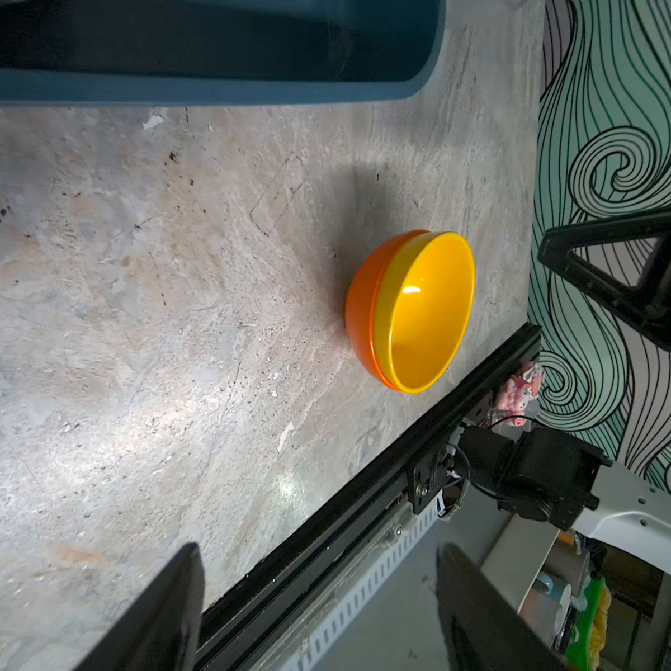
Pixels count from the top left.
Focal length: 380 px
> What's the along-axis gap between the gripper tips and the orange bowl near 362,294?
Around 0.182 meters to go.
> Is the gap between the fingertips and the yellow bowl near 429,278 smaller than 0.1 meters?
No
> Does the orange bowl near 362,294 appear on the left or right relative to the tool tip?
Easy: right.
